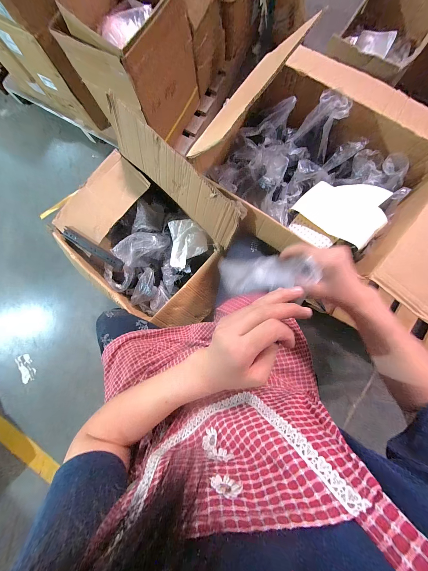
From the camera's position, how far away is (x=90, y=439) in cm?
29.1

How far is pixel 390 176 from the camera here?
0.524m

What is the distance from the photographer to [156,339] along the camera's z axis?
568 millimetres

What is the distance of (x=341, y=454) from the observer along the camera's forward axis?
19.3cm

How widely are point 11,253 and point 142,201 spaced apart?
1133 millimetres

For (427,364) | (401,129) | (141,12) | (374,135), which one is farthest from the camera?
(141,12)

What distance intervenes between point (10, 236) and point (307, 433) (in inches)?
69.99

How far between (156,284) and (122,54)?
729mm

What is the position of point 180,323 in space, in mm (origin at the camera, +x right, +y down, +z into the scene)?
(-116, 129, 694)

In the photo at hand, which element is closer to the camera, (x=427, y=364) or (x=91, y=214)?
(x=427, y=364)

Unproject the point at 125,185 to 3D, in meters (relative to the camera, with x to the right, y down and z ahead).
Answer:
(-0.286, -0.325, 0.658)

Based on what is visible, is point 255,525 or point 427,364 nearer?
point 255,525

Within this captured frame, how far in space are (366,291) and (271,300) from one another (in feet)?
0.546

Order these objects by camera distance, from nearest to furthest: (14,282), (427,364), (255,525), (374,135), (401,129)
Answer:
(255,525)
(427,364)
(401,129)
(374,135)
(14,282)

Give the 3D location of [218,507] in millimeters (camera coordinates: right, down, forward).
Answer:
(4, 188, 172)

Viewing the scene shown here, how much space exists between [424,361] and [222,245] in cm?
49.5

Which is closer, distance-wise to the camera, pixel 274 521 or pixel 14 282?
pixel 274 521

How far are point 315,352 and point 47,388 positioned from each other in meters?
1.541

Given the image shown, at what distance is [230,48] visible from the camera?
108.2 centimetres

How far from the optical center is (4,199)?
1.269 m

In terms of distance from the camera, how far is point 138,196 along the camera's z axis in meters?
0.653

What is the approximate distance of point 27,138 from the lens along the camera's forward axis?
4.228 ft

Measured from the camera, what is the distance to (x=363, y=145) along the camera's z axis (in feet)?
1.772
